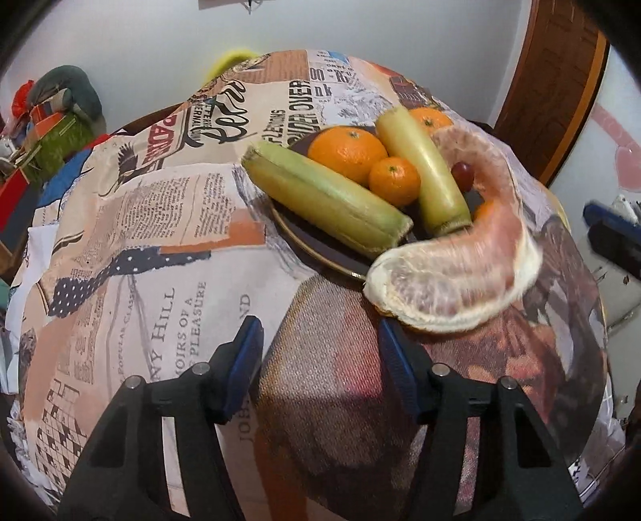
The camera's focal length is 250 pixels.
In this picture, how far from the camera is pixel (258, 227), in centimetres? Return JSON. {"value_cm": 16.5}
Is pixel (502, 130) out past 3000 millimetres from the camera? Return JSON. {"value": false}
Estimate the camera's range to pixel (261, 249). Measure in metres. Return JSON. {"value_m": 0.155}
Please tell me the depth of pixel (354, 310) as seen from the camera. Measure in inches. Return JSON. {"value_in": 5.3}
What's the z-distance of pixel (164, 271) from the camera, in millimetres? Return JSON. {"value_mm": 133}
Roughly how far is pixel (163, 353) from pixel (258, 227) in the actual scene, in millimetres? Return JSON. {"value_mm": 102}
